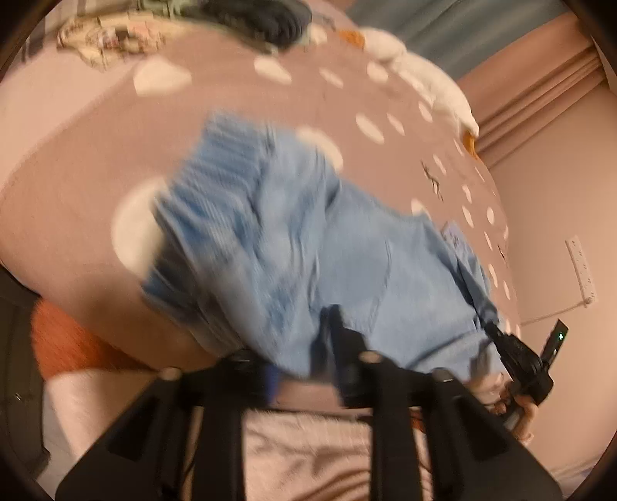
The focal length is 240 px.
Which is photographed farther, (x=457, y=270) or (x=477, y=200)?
(x=477, y=200)

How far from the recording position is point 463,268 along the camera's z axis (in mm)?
309

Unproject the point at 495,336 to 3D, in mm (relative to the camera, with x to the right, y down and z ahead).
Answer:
(300, 134, 273)

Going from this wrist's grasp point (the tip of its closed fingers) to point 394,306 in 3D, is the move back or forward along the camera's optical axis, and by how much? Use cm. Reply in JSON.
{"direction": "forward", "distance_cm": 6.9}

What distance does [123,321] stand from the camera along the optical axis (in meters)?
0.10

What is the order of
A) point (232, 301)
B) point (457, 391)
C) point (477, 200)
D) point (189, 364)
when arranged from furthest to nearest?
1. point (477, 200)
2. point (189, 364)
3. point (232, 301)
4. point (457, 391)

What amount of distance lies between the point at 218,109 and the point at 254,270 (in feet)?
0.62

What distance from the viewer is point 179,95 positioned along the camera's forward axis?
6.64 inches

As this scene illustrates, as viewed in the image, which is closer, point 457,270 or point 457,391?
point 457,391

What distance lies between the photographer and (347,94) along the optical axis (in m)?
0.41

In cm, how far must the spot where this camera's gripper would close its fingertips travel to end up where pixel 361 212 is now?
11.2

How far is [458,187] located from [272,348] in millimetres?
779

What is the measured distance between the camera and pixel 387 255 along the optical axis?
8.23 inches

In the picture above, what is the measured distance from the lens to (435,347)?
22.2 centimetres

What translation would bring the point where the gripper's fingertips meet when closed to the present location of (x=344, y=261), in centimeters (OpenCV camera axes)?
(2.7, -2.8, 4.5)

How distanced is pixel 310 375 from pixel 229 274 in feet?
0.25

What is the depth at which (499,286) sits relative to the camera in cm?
54.0

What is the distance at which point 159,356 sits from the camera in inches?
4.04

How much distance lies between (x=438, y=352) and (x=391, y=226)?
149 mm

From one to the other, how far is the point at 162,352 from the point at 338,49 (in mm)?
691

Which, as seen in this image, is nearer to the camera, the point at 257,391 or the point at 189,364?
the point at 257,391

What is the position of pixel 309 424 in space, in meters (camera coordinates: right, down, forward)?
(0.001, 0.231, 0.256)

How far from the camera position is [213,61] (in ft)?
0.72

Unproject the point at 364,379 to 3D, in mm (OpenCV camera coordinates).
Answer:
(19, 44, 72)

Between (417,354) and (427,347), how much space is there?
0.072ft

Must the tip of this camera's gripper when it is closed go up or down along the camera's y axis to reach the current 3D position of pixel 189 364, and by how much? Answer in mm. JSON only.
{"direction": "down", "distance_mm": 29}

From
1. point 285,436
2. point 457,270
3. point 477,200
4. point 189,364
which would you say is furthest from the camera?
point 477,200
